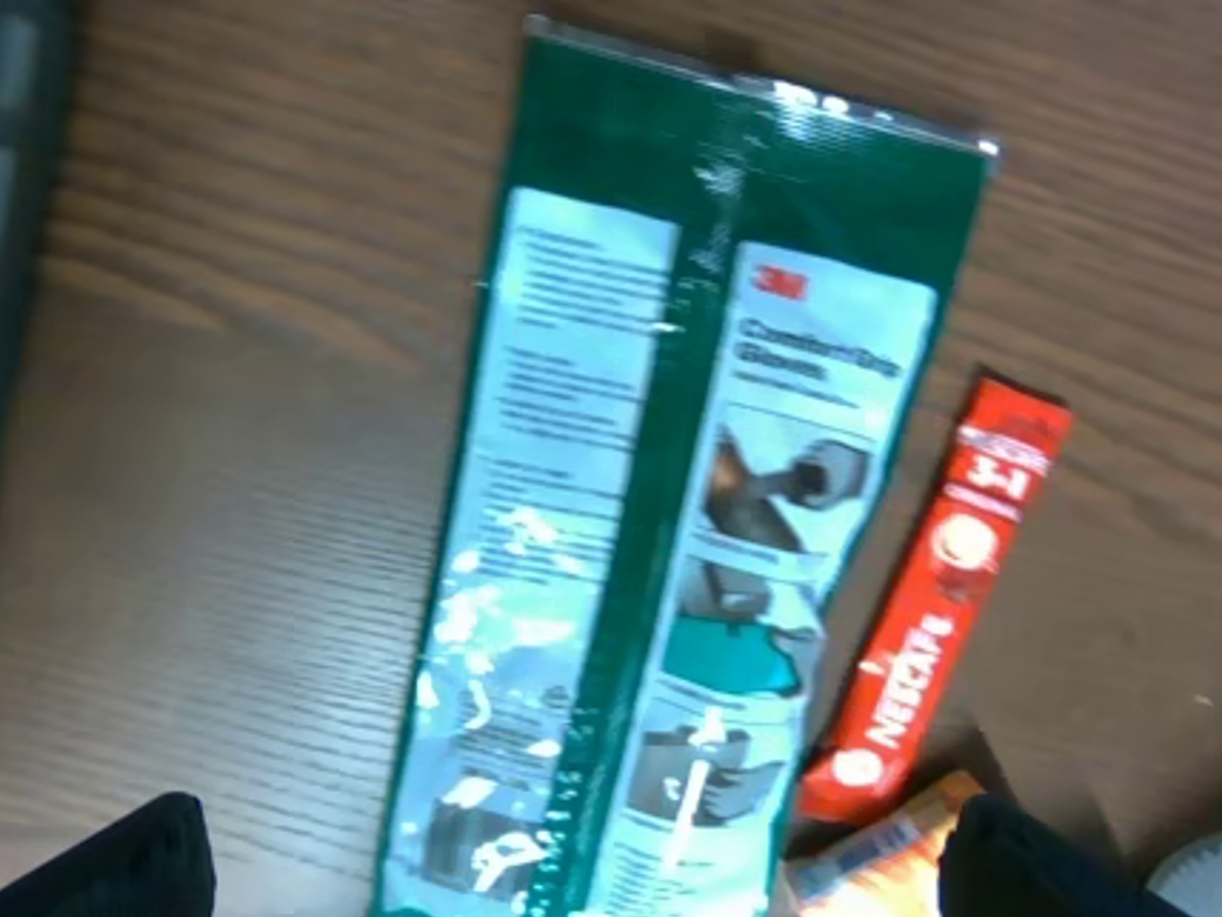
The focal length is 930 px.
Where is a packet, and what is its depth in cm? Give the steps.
Location: (735, 212)
Opposite edges: (456, 485), (849, 557)
Apparent size = sqrt((849 - 456)^2 + (557 - 485)^2) = 400 px
Physical size ≈ 12.4 cm
Depth = focal length * physical size / apparent size = 930 * 12.4 / 400 = 28.8 cm
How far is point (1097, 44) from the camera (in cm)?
28.2
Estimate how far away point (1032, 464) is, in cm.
29.8
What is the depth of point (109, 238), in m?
0.283
